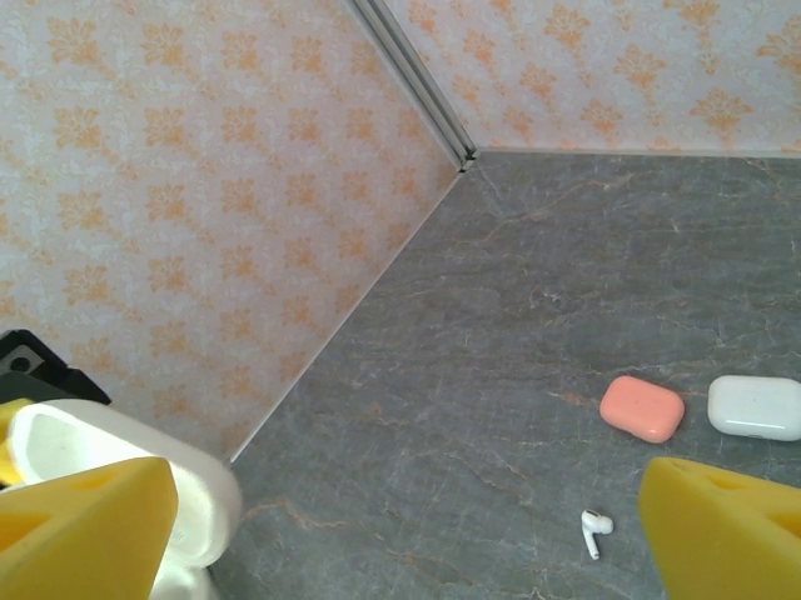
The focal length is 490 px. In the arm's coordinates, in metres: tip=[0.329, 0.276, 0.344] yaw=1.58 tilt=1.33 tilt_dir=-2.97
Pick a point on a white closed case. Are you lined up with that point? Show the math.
White closed case: at (754, 408)
Where the gripper would land, going straight down: below the picture
Error right in the picture ~ 0.091 m
Error up in the picture ~ 0.151 m
Picture right, in the arm's axes = (cos(yaw), sin(yaw)) = (cos(1.58), sin(1.58)) = (-0.009, 1.000)
Picture up, in the arm's axes = (-sin(yaw), cos(yaw)) = (-1.000, -0.009)
Move = error right * picture right + error up * picture up = 0.091 * (-0.009, 1.000) + 0.151 * (-1.000, -0.009) = (-0.152, 0.090) m
New position = tip + move = (0.329, 0.276) + (-0.152, 0.090) = (0.177, 0.366) m
Distance to move = sqrt((-0.152)**2 + 0.090**2) = 0.177 m
Lined up (within 0.02 m)? 0.177 >= 0.02, so no
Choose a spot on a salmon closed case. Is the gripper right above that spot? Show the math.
Salmon closed case: at (641, 408)
Where the gripper would land, going straight down: below the picture
Error right in the picture ~ 0.023 m
Error up in the picture ~ 0.178 m
Picture right, in the arm's axes = (cos(yaw), sin(yaw)) = (cos(1.58), sin(1.58)) = (-0.009, 1.000)
Picture up, in the arm's axes = (-sin(yaw), cos(yaw)) = (-1.000, -0.009)
Move = error right * picture right + error up * picture up = 0.023 * (-0.009, 1.000) + 0.178 * (-1.000, -0.009) = (-0.178, 0.021) m
New position = tip + move = (0.329, 0.276) + (-0.178, 0.021) = (0.151, 0.297) m
Distance to move = sqrt((-0.178)**2 + 0.021**2) = 0.179 m
Lined up (within 0.02 m)? 0.179 >= 0.02, so no
